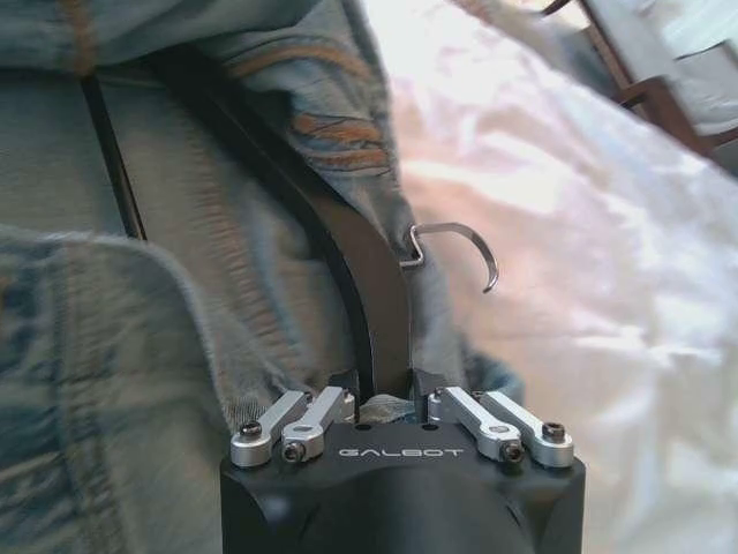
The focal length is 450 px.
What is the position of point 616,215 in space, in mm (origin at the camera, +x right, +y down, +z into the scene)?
(292, -74, 520)

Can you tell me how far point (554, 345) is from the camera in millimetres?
338

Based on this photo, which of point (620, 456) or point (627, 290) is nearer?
point (620, 456)

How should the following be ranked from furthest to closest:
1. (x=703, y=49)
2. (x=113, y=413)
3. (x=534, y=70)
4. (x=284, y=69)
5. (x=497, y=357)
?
(x=703, y=49) > (x=534, y=70) > (x=497, y=357) > (x=284, y=69) > (x=113, y=413)

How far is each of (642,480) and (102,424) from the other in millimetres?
342

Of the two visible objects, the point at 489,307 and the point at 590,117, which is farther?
the point at 590,117

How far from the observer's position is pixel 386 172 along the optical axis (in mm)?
260

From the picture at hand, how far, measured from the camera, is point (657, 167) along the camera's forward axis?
27.75 inches

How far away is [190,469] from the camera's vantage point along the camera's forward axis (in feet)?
0.579

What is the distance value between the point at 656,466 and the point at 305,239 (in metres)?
0.300

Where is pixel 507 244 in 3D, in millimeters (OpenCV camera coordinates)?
(118, -29, 370)

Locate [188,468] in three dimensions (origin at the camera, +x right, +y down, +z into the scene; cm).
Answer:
(-6.9, 7.4, 17.6)

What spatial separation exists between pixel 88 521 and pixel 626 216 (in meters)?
0.585

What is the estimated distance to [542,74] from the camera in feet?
1.967

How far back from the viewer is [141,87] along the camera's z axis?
0.783ft

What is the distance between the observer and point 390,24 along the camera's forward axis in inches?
17.19

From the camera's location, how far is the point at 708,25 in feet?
9.743

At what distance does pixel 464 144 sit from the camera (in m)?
0.415

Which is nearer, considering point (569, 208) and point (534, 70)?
point (569, 208)

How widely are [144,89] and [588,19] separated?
3.478 m

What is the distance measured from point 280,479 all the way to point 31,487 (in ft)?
0.322

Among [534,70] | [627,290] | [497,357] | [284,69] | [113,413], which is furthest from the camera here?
[534,70]
